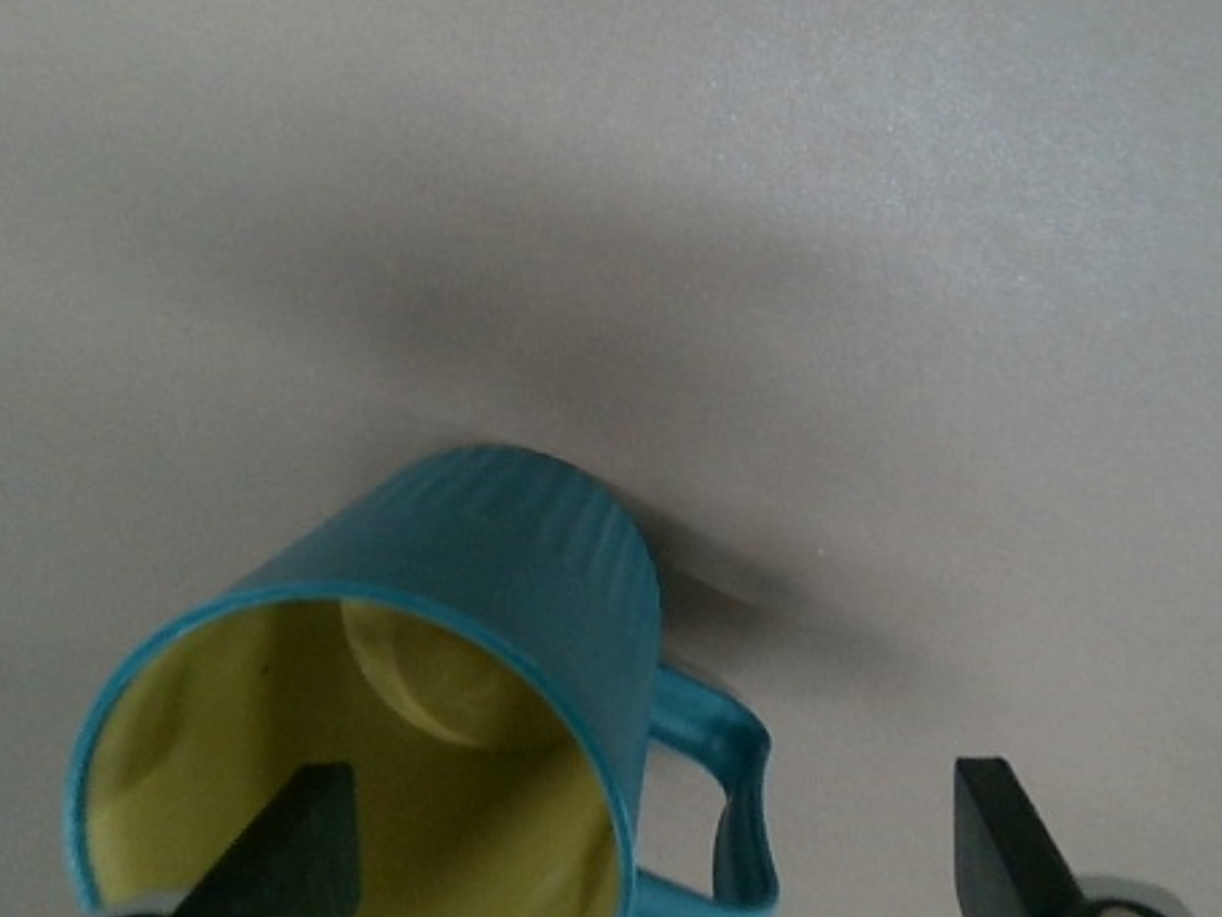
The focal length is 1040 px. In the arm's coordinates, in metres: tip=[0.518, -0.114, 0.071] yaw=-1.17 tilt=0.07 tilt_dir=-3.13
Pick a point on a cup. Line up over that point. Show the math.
Cup: pixel (513, 800)
Spot straight below the gripper: (656, 781)
Gap right in the image ≈ -0.036 m
Gap up in the image ≈ -0.033 m
Image right, in the arm's axes = (cos(yaw), sin(yaw)) = (cos(-1.17), sin(-1.17)) = (0.390, -0.921)
Image up, in the arm's axes = (-sin(yaw), cos(yaw)) = (0.921, 0.390)
Move = gap right × image right + gap up × image up = -0.036 × (0.390, -0.921) + (-0.033) × (0.921, 0.390) = (-0.044, 0.020) m
New position = tip + move = (0.518, -0.114) + (-0.044, 0.020) = (0.474, -0.094) m
Distance to move = √((-0.044)² + 0.020²) = 0.048 m
Already lined up (within 0.02 m)? 0.048 ≥ 0.02, so no
